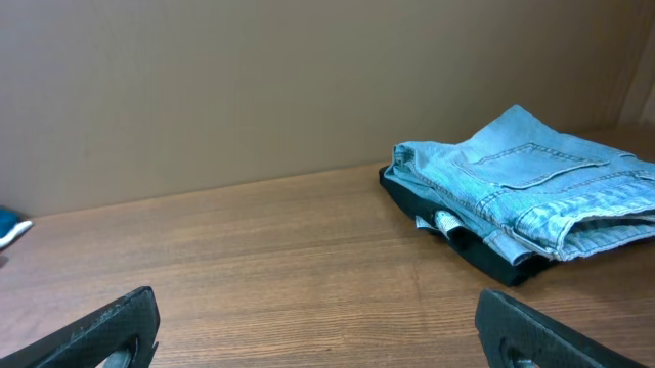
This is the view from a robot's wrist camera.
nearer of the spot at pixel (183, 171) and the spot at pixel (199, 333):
The spot at pixel (199, 333)
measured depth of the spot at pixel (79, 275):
465 mm
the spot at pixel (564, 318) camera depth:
278 mm
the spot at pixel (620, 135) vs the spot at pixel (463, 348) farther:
The spot at pixel (620, 135)
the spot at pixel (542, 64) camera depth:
543 mm
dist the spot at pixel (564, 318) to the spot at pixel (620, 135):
453 mm
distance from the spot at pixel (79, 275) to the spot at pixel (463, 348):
501 mm
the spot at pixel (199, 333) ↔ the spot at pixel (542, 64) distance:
635 mm
